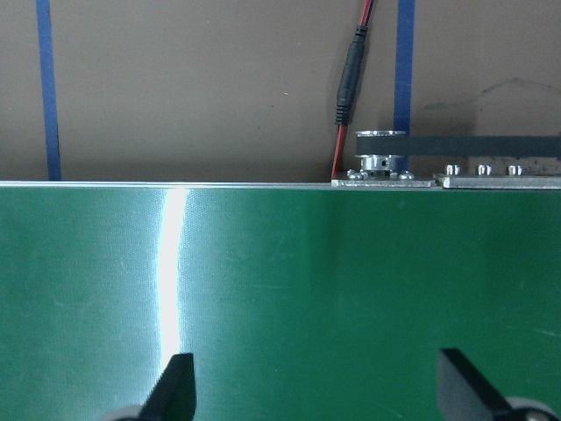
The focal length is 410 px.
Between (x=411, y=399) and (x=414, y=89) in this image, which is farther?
(x=414, y=89)

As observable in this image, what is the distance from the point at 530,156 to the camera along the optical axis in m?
0.188

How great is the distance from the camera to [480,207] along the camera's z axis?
0.189 m

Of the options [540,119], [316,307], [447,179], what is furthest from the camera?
[540,119]

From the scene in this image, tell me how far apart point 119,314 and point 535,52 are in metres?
0.283

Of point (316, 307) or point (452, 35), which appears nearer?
point (316, 307)

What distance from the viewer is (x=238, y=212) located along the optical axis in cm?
20.6

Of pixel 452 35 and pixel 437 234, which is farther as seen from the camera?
pixel 452 35

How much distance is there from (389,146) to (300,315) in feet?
0.328

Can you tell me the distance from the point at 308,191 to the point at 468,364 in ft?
0.334

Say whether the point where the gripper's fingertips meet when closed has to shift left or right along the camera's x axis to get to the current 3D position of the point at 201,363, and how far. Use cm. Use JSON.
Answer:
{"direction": "left", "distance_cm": 5.7}

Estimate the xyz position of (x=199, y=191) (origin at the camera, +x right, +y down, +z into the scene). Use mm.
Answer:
(-44, -8, 207)

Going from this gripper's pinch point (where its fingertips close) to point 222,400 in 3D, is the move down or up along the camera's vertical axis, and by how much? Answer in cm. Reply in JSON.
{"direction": "down", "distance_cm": 4.6}

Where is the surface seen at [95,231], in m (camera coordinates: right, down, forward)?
(-0.104, 0.013, 0.221)

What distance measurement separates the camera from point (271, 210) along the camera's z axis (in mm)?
204

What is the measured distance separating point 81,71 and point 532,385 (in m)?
0.329

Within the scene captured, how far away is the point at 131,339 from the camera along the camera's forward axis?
0.745ft

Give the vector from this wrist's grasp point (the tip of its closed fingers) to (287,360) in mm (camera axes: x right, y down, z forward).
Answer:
(-10, 21, 55)

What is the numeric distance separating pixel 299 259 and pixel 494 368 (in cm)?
11.1

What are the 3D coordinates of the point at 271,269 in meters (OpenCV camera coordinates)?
(-0.007, 0.032, 0.209)

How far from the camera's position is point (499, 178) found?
186 millimetres

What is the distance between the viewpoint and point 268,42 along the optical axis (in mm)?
257

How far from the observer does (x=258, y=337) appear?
0.216 meters

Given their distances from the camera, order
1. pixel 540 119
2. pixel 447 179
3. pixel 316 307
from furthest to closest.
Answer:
pixel 540 119, pixel 316 307, pixel 447 179

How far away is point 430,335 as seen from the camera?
202 mm

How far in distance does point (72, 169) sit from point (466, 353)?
27.5 centimetres

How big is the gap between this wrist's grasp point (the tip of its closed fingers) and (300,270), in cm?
5.5
